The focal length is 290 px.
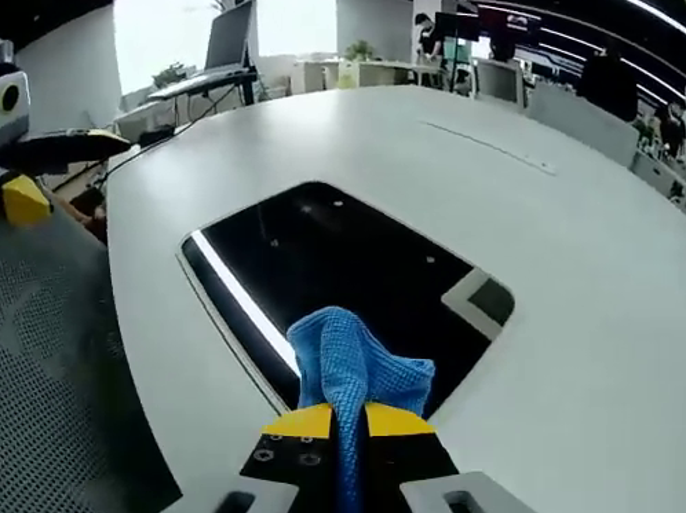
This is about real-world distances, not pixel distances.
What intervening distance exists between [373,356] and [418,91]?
1.106 meters

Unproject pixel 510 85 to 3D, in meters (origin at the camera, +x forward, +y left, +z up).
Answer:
(1.525, -1.172, 1.213)

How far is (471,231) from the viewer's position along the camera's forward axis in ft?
0.784

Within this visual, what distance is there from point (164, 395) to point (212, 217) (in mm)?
178

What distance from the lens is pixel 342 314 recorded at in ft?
0.431

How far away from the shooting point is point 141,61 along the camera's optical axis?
2.508m

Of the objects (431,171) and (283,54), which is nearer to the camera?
(431,171)

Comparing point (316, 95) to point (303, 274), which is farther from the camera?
point (316, 95)

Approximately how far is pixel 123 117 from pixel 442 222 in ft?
8.483

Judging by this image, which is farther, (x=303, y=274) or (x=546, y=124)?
(x=546, y=124)

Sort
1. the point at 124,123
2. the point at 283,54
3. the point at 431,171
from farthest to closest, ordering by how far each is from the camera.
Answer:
1. the point at 283,54
2. the point at 124,123
3. the point at 431,171

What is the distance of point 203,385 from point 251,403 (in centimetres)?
3.1

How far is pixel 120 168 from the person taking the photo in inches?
16.96

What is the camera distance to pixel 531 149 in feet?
1.591

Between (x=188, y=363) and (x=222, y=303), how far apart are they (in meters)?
0.046

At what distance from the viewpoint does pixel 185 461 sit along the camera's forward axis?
0.099 m

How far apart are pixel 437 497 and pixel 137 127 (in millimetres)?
2595

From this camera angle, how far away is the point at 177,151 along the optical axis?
0.445m

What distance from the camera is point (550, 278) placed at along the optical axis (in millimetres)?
194

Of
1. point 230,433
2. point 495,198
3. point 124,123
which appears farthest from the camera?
point 124,123

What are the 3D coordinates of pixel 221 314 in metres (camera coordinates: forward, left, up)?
(0.167, 0.076, -0.035)

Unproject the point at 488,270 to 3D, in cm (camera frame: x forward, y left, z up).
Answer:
(20.1, -11.0, -0.9)

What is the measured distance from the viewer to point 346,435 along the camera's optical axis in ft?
0.281
